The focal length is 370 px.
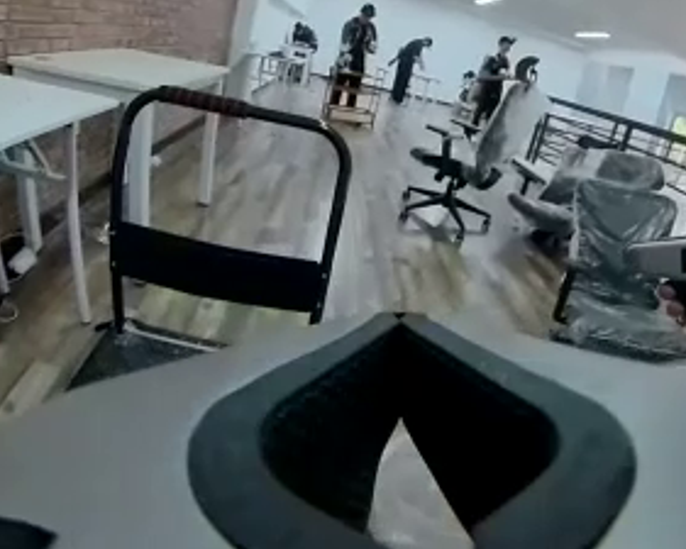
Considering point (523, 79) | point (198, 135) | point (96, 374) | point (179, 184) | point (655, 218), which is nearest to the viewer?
point (96, 374)

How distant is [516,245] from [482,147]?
2.447ft

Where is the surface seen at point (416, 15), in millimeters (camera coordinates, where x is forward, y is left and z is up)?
(4010, -944, 3414)

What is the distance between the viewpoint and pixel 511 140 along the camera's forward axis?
1968mm

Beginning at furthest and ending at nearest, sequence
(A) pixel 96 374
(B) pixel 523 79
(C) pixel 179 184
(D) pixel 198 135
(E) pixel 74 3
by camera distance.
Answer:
(D) pixel 198 135 → (C) pixel 179 184 → (B) pixel 523 79 → (E) pixel 74 3 → (A) pixel 96 374

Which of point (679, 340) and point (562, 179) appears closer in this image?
point (679, 340)

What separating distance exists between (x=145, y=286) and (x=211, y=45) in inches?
94.79

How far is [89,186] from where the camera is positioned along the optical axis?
5.558ft

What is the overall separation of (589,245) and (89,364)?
6.125 ft

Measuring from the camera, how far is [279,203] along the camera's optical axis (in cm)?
220.0

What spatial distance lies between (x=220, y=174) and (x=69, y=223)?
150.0 centimetres

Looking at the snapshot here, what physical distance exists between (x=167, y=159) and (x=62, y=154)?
38.59 inches

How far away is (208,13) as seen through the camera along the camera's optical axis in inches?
93.66

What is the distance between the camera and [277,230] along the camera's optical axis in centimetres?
194.6

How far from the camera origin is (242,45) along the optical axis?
125.64 inches

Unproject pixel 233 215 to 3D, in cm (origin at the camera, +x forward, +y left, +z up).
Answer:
(197.1, 59.4, 29.3)

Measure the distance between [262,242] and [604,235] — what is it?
1.623m

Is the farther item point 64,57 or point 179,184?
point 179,184

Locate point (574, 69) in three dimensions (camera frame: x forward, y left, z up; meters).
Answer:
(3.879, -3.213, 2.629)

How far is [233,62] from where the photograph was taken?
10.800 ft

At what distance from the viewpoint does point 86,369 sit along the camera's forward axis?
87.0 centimetres

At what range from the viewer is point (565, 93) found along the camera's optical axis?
4070 mm

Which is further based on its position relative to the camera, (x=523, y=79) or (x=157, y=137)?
(x=157, y=137)
